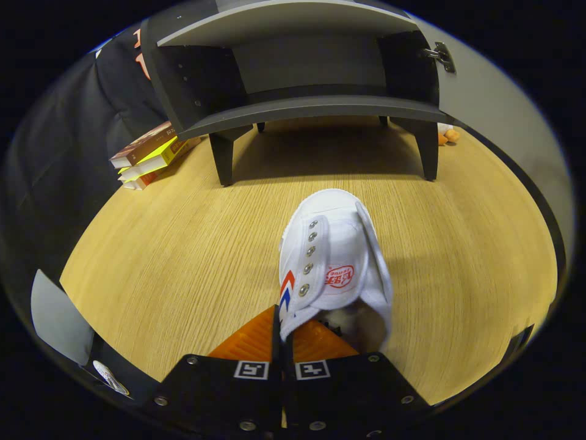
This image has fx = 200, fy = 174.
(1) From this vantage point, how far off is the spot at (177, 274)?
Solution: 7.9 inches
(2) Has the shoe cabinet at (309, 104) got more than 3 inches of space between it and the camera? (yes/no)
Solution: yes
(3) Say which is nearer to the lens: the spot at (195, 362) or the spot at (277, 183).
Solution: the spot at (195, 362)
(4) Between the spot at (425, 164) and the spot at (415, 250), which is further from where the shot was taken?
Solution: the spot at (425, 164)
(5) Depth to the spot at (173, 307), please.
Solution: 6.7 inches
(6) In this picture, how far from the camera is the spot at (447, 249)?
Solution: 6.5 inches
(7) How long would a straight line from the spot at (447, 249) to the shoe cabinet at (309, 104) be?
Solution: 9.2 inches
